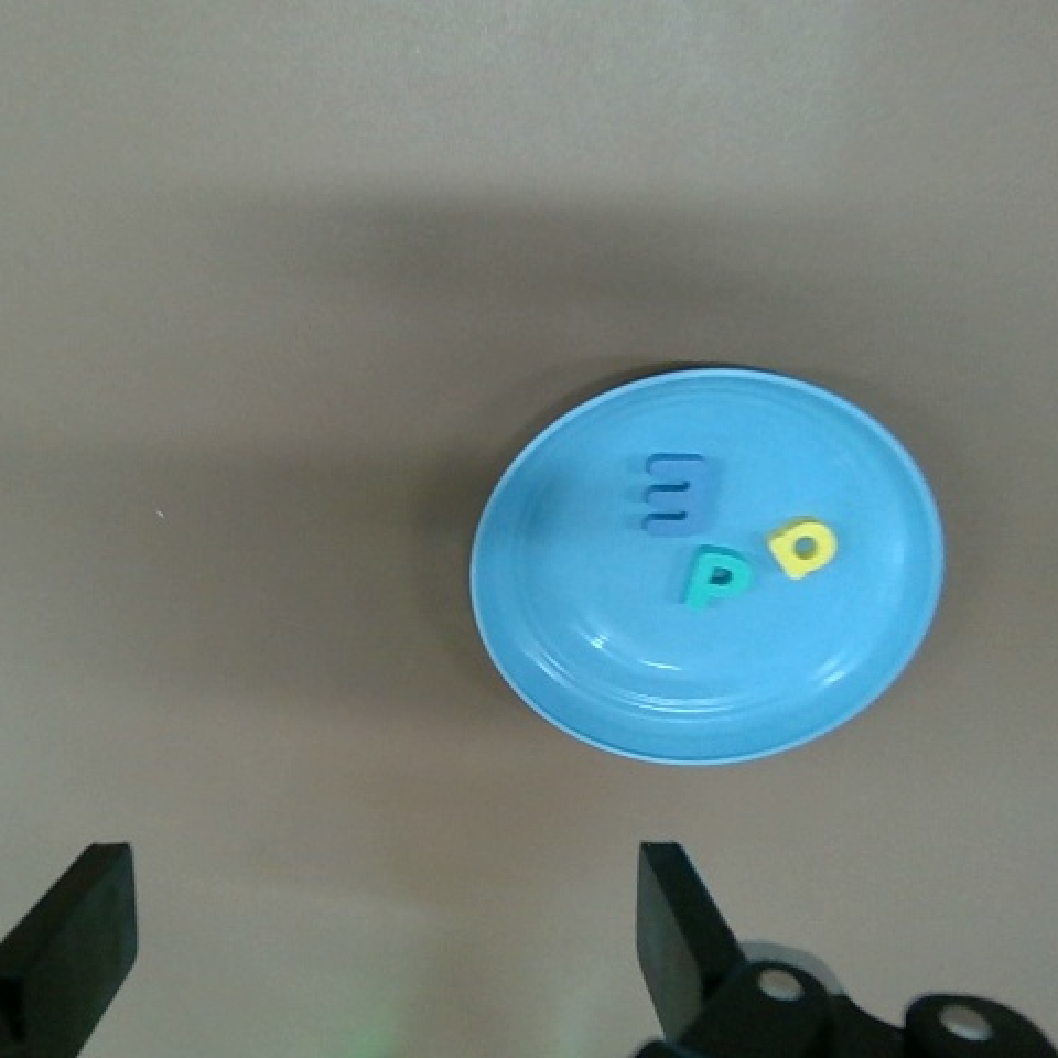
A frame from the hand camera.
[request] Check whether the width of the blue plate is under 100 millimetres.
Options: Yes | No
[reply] No
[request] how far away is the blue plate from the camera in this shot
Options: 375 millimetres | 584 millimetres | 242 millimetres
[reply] 375 millimetres
